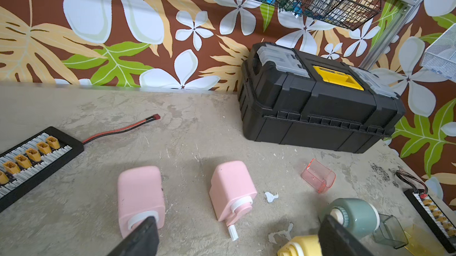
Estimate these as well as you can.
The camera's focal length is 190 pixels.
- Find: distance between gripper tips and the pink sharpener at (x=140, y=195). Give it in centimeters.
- roughly 20.3 cm
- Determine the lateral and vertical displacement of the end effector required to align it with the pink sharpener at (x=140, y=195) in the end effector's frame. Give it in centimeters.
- left by 13.0 cm, down by 10.5 cm
